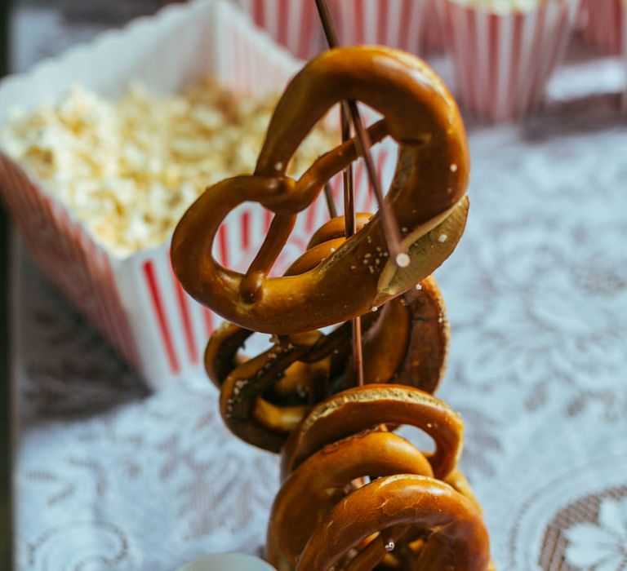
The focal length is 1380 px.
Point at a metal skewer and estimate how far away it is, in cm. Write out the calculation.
Location: (348, 233)
Edges: (343, 108), (360, 385)
Apparent size = sqrt((360 - 343)^2 + (385 - 108)^2) = 278 px
Real size: about 12.2 cm
Distance = focal length * real size / apparent size = 1380 * 12.2 / 278 = 60.6 cm
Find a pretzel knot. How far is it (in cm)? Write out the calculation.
Location: (286, 196)
Edges: (223, 316), (443, 86)
Apparent size = sqrt((443 - 223)^2 + (316 - 86)^2) = 318 px
Real size: about 13.1 cm
Distance = focal length * real size / apparent size = 1380 * 13.1 / 318 = 56.8 cm
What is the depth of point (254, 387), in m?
0.682
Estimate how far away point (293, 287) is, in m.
0.598
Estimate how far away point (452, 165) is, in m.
0.558
